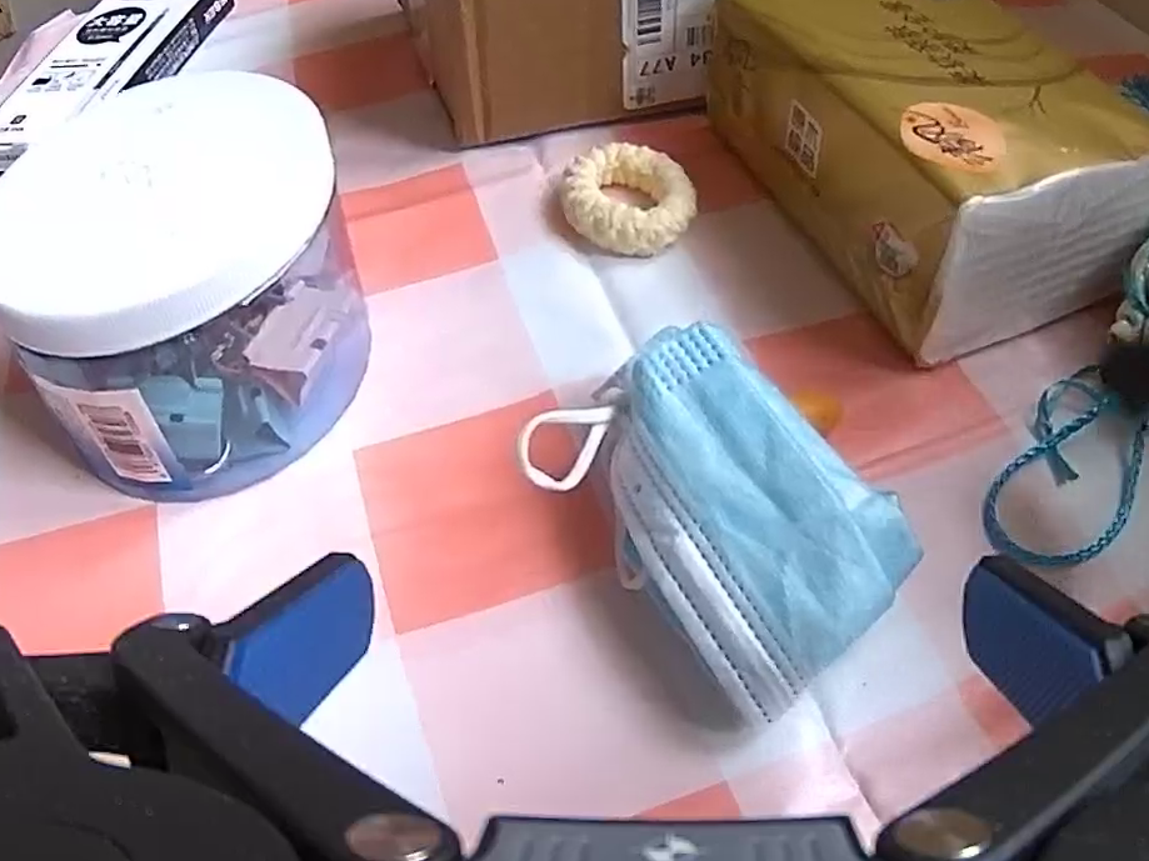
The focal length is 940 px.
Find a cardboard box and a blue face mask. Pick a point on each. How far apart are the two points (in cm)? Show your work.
Cardboard box: at (556, 48), depth: about 30.2 cm
Blue face mask: at (765, 550), depth: about 18.1 cm
Gap across the image: about 15.2 cm
Depth gap = 30.2 - 18.1 = 12.1 cm
Straight-line distance = sqrt(gap across the image^2 + depth gap^2) = sqrt(15.2^2 + 12.1^2) = 19.4 cm
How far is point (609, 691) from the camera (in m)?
0.190
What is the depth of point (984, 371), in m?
0.258
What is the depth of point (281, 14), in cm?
40.6
